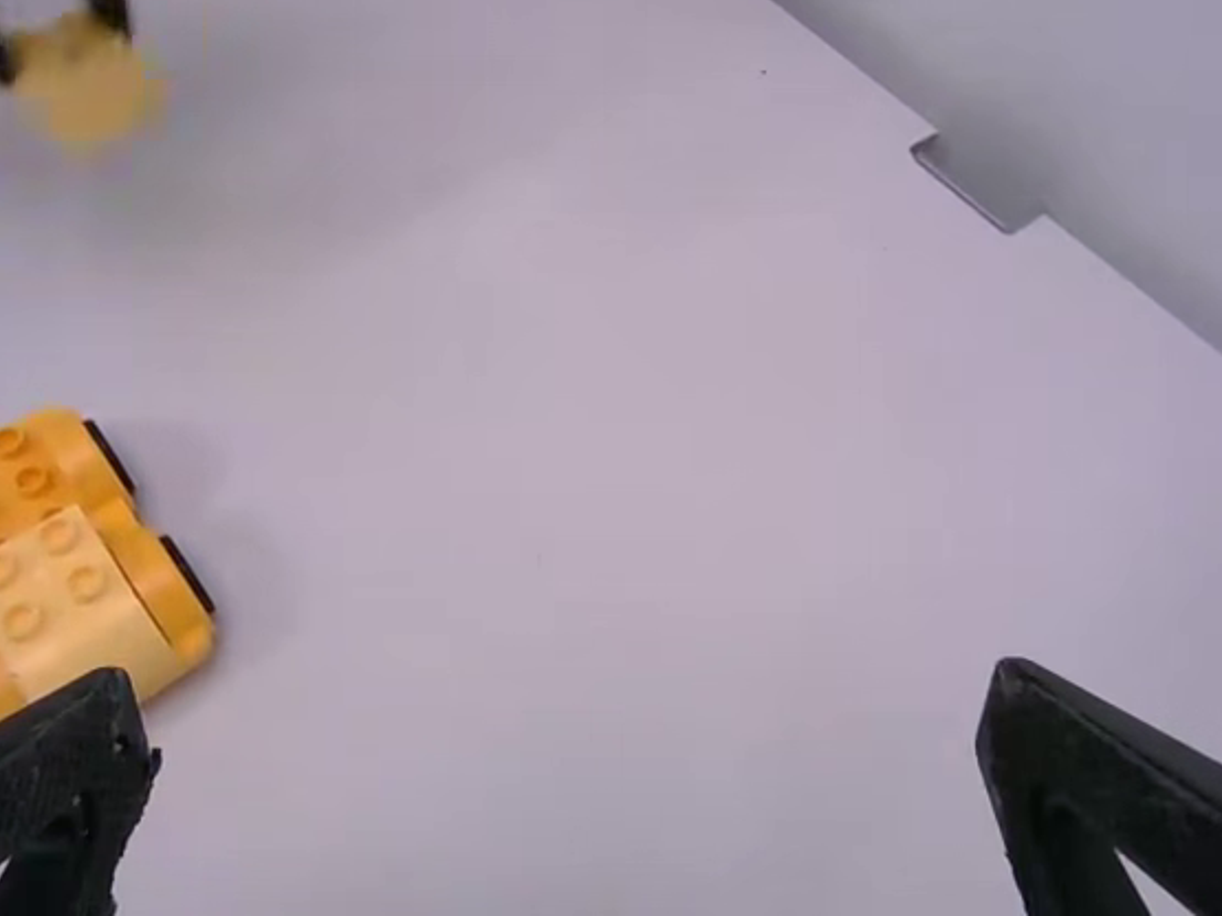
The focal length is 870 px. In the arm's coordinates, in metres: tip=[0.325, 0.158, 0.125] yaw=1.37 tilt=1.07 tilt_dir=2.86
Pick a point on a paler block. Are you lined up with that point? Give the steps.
Paler block: pixel (69, 619)
Going straight down, the gripper lands at: (478, 878)
Gap right in the image ≈ -0.105 m
Gap up in the image ≈ 0.049 m
Image right, in the arm's axes = (cos(yaw), sin(yaw)) = (cos(1.37), sin(1.37)) = (0.199, 0.980)
Image up, in the arm's axes = (-sin(yaw), cos(yaw)) = (-0.980, 0.199)
Move = gap right × image right + gap up × image up = -0.105 × (0.199, 0.980) + 0.049 × (-0.980, 0.199) = (-0.069, -0.093) m
New position = tip + move = (0.325, 0.158) + (-0.069, -0.093) = (0.256, 0.065) m
Distance to move = √((-0.069)² + (-0.093)²) = 0.116 m
Lined up (within 0.02 m)? 0.116 ≥ 0.02, so no
